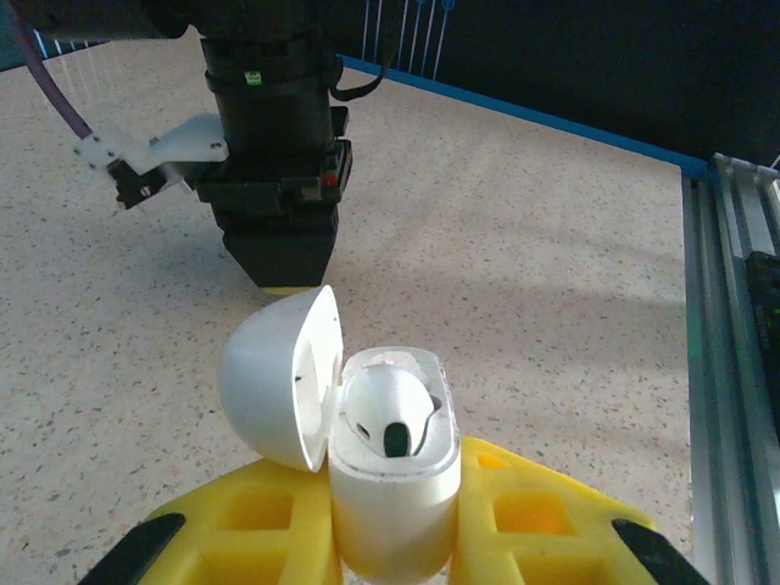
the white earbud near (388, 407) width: 0.015 meters
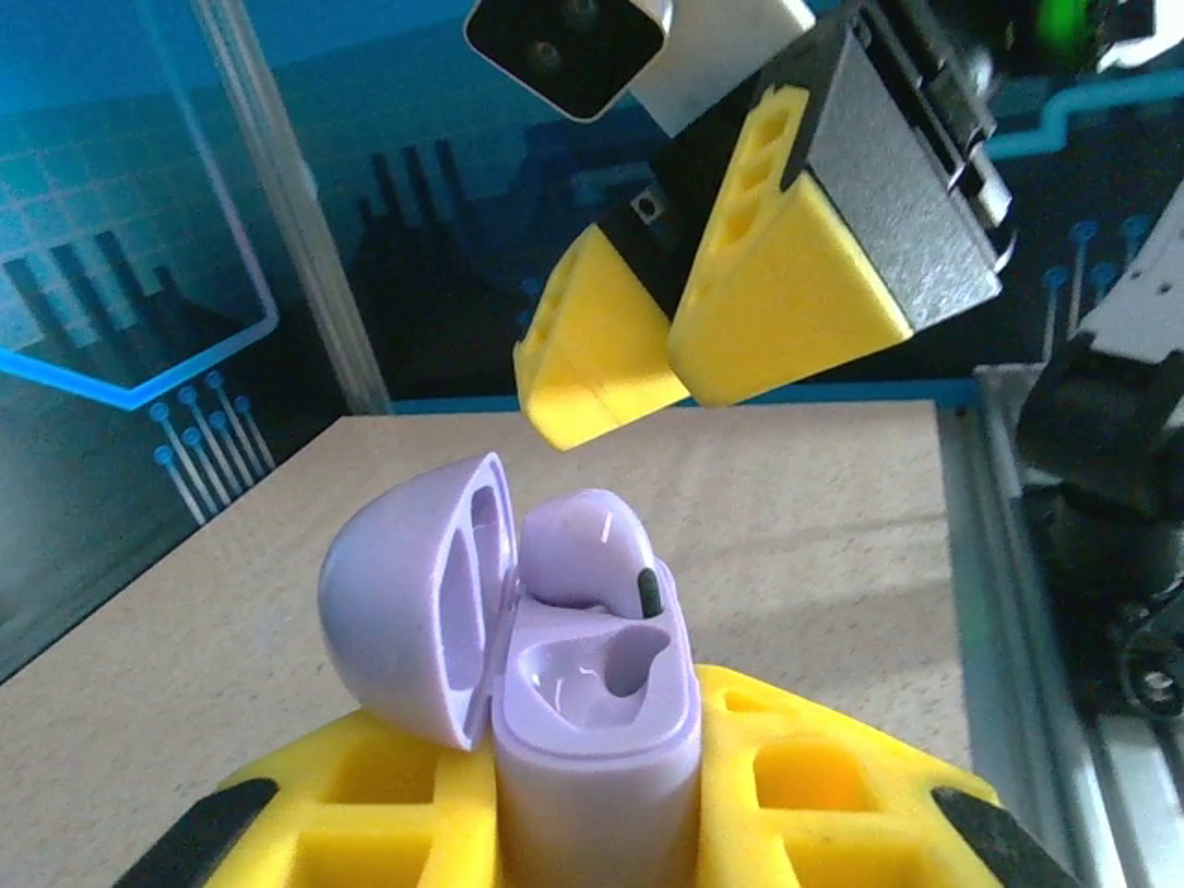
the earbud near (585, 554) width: 0.016 meters
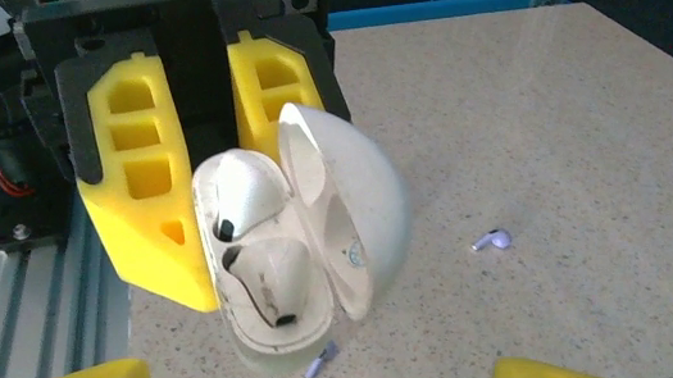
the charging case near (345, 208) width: 0.040 meters
